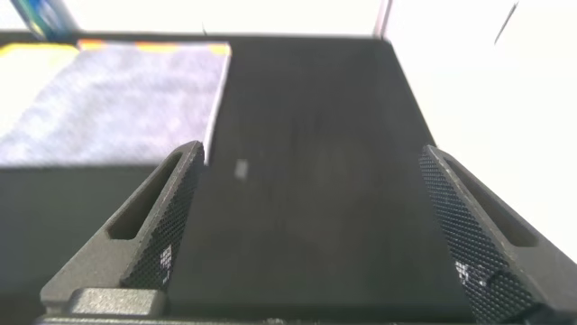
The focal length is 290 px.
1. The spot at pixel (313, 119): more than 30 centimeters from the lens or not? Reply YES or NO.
YES.
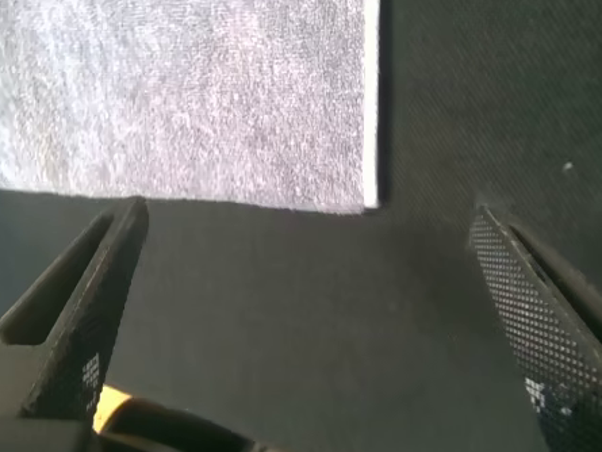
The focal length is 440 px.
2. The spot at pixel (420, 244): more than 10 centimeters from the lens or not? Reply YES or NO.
YES.
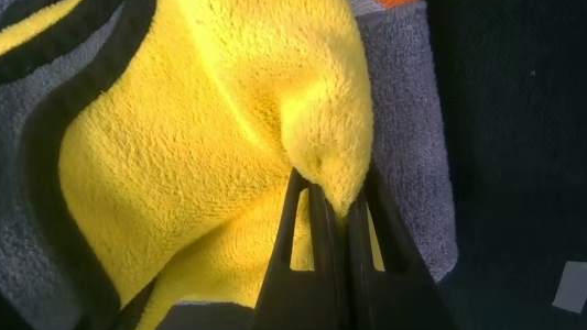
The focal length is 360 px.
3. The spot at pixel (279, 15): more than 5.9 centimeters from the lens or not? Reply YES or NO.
YES.
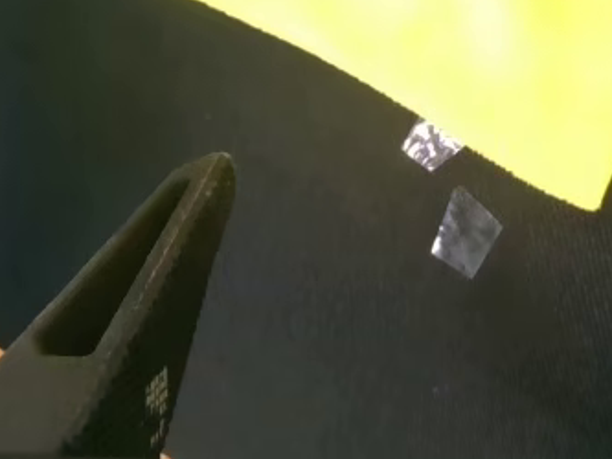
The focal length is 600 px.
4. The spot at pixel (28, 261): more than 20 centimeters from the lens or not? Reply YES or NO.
YES.
